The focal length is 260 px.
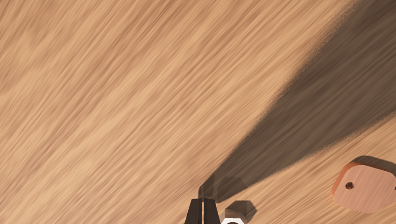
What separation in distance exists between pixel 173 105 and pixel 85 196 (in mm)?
73

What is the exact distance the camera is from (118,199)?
0.141 m

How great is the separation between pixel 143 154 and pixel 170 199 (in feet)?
0.095

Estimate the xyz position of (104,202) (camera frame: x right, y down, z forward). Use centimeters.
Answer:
(-5.1, 4.9, 14.2)

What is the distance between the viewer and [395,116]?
4.44 inches

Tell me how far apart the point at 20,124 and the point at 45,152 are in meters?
0.018

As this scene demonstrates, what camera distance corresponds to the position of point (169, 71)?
0.378 feet

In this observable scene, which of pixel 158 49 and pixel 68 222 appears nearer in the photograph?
pixel 158 49

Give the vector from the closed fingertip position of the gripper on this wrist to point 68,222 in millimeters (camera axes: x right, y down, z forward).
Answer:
(-76, 16, 15)

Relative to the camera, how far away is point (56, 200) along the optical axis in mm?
145

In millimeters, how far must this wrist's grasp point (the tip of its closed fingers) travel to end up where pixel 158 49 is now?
79

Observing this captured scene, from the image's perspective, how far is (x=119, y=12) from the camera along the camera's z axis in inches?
4.28

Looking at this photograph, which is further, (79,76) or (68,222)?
(68,222)

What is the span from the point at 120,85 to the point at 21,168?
0.246 feet

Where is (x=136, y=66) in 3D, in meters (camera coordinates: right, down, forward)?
(-0.027, -0.020, 0.116)

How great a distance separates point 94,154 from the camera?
0.435ft

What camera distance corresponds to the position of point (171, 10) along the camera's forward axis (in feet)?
0.351

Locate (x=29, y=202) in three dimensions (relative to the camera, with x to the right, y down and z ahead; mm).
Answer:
(-94, 51, 147)

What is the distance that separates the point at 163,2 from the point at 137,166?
7.9 cm

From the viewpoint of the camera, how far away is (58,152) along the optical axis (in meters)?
0.134

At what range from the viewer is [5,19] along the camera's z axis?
0.114 meters

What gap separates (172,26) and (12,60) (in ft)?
0.250
